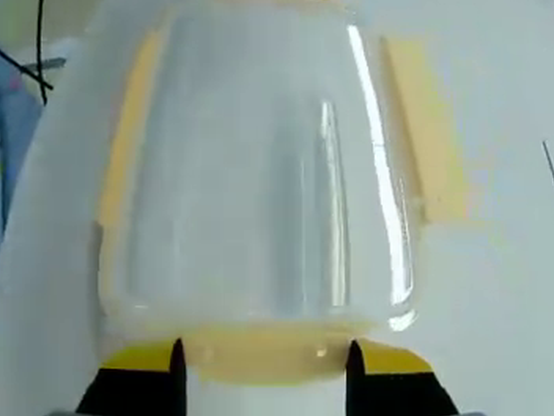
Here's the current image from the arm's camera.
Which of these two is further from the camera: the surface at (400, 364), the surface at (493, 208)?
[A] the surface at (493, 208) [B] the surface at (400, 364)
[A]
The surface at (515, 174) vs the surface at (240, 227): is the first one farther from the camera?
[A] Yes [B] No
[A]
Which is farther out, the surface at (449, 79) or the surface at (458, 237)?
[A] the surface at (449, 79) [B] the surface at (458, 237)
[A]
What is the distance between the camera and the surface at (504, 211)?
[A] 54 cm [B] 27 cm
[B]
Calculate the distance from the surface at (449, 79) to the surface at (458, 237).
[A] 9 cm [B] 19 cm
[B]
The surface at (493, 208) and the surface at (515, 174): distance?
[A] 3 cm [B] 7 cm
[B]
